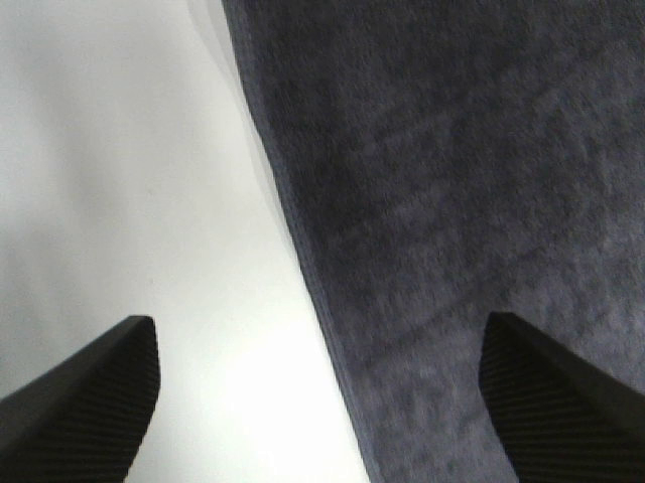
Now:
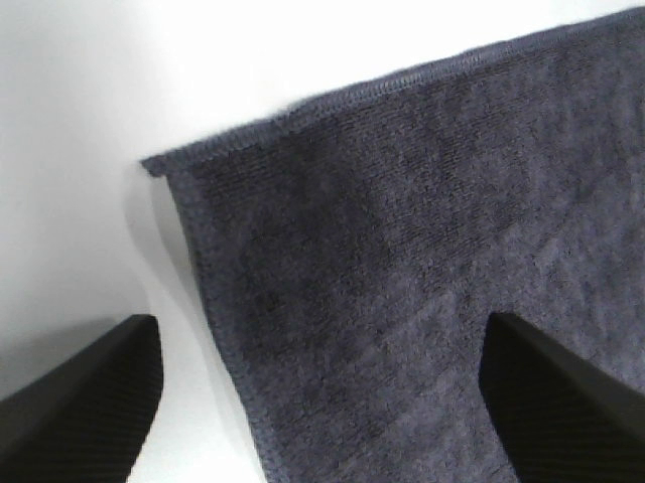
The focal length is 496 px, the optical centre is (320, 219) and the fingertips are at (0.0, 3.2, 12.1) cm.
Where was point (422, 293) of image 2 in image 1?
[419, 111]
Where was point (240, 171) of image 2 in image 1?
out of view
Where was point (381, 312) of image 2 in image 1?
[382, 118]
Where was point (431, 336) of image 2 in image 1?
[427, 149]
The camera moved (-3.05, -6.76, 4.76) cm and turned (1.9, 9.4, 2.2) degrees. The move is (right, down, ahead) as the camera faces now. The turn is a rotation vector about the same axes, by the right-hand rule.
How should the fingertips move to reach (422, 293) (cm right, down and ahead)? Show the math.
In image 1: (419, 111)
Lens distortion: small
With the camera's turn undone = (419, 111) rotated by (-1.9, -9.4, -2.2) degrees = (332, 128)
Shift in y = 128 − 293 = -165 px
Pixels from centre = 128 − 219 = -91 px
Depth = (focal length × move down − pixels from centre × move ahead) / shift = (496 × (-6.76) − (-91) × 4.76) / (-165) = (-3352.96 − (-433.16)) / (-165) = -2919.8 / (-165) = 17.7 cm
Right of the camera = (x − centre x) × depth / focal length = (422 − 320) × 17.7 / 496 = 3.6 cm
Down from the camera = (y − centre y) × depth / focal length = (293 − 219) × 17.7 / 496 = 2.6 cm
From the fingertips = (right, down, depth) − fingertips = (3.6, 2.6, 17.7) − (0.0, 3.2, 12.1) = (3.6, -0.6, 5.6) cm
Between the fingers? no
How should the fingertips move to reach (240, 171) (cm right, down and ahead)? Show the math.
In image 1: out of view, so can't triangulate
Depth by eye ≈ 13.5 cm
Right of the camera = (x − centre x) × depth / focal length = (240 − 320) × 13.5 / 496 = -2.2 cm
Down from the camera = (y − centre y) × depth / focal length = (171 − 219) × 13.5 / 496 = -1.3 cm
From the fingertips = (right, down, depth) − fingertips = (-2.2, -1.3, 13.5) − (0.0, 3.2, 12.1) = (-2.2, -4.5, 1.4) cm
Between the fingers? no
